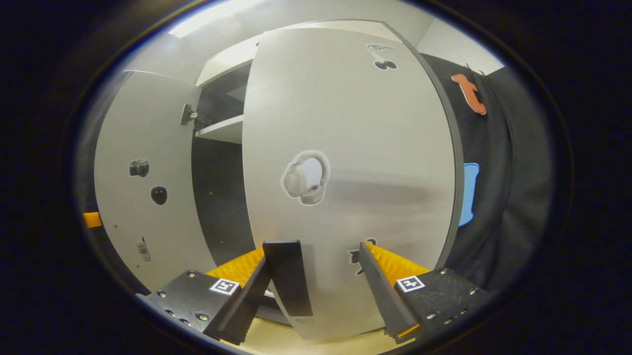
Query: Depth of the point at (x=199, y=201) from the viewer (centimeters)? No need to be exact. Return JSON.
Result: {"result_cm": 30}
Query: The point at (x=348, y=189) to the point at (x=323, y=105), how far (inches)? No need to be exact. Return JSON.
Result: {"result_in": 4}
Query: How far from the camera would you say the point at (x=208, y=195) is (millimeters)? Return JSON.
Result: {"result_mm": 329}
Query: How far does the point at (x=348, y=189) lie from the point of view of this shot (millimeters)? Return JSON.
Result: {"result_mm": 148}
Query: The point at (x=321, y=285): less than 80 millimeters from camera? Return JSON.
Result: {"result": false}
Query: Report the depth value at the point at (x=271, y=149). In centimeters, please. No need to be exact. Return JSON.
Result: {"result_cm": 15}
